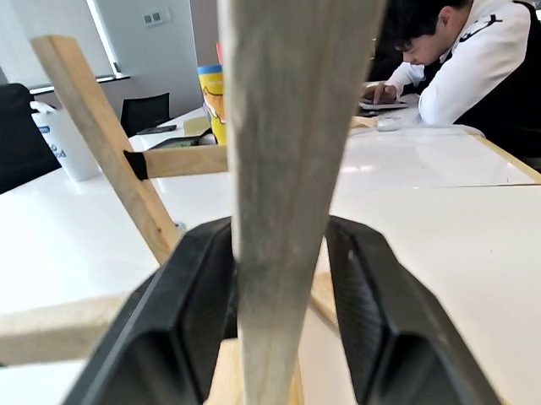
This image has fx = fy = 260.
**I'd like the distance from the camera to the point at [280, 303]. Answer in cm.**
Close to 8.3 cm.

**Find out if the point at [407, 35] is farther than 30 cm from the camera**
Yes.

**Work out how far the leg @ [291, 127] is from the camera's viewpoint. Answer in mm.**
It's roughly 55 mm from the lens.

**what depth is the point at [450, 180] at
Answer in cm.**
Depth: 40.5 cm.

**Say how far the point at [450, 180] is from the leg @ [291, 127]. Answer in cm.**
I get 44.4 cm.

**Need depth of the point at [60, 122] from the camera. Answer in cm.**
About 61.4 cm from the camera.

